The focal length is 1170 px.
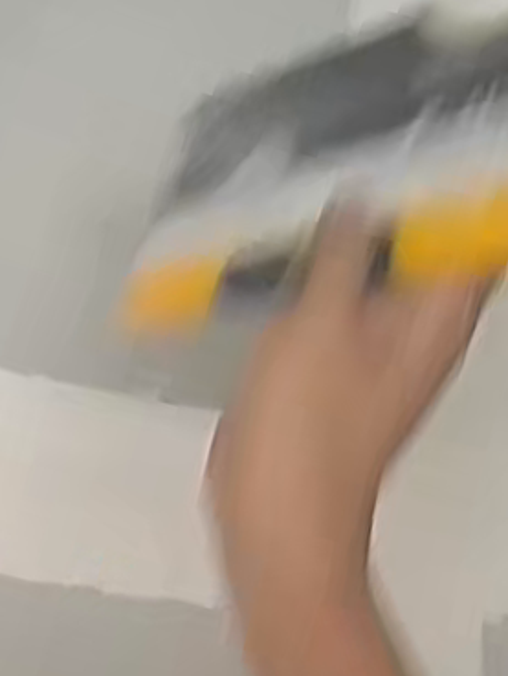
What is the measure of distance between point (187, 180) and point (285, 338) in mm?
189

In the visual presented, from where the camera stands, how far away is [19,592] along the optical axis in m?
0.98

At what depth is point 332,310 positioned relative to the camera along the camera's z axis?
393mm

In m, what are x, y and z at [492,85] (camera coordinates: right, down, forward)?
(0.086, -0.091, 0.421)

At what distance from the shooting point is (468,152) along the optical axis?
416 mm

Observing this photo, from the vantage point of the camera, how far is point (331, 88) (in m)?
0.49

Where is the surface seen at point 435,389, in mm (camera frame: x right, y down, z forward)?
(62, 17, 406)

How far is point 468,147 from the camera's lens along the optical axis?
0.42 m

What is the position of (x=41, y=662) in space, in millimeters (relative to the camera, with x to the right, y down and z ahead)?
(-179, 272, 993)

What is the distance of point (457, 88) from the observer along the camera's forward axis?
435 millimetres

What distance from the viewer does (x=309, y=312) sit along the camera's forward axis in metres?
0.39

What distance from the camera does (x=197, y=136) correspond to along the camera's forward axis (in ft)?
1.85

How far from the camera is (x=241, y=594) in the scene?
1.314 feet
